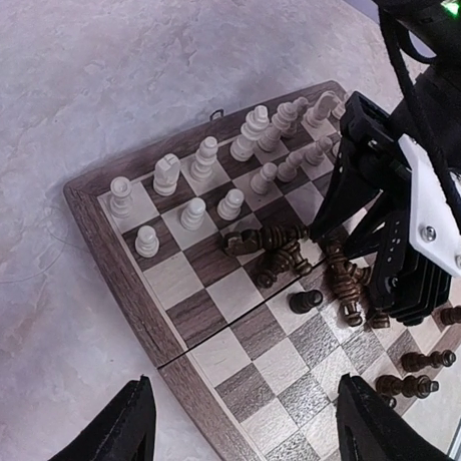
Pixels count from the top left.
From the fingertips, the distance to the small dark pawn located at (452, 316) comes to 0.250 meters.
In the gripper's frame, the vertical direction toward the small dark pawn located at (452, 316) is down.
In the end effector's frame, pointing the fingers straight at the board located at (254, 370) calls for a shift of 0.008 meters to the right and 0.097 meters down.
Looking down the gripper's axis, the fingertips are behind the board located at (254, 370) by 0.091 meters.
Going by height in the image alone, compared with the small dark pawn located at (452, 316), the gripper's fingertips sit lower.
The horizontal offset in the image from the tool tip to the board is 0.008 meters to the right.
